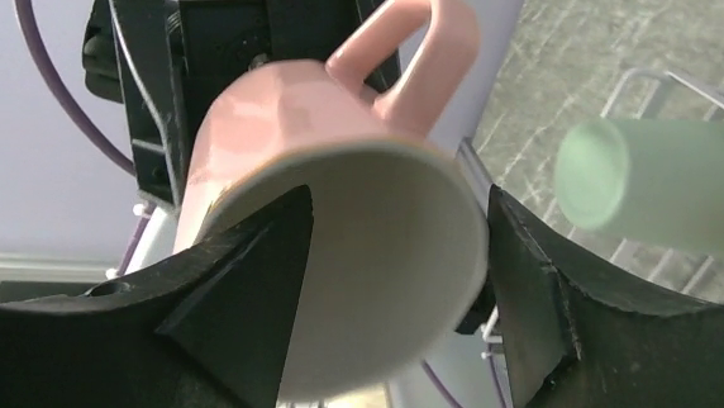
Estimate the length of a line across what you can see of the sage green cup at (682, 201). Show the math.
Real size ≈ 7.0 cm
Edges: (675, 248), (696, 120)
Apparent size = √((696 − 675)² + (248 − 120)²) = 130 px
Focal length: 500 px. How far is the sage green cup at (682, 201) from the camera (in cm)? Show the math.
Distance from the camera = focal length × real size / apparent size = 500 × 7.0 / 130 = 26.9 cm
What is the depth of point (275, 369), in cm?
11.2
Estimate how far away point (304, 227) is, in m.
0.139
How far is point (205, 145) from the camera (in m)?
0.144
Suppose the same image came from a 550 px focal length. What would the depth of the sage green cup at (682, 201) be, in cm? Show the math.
Distance from the camera = focal length × real size / apparent size = 550 × 7.0 / 130 = 29.6 cm
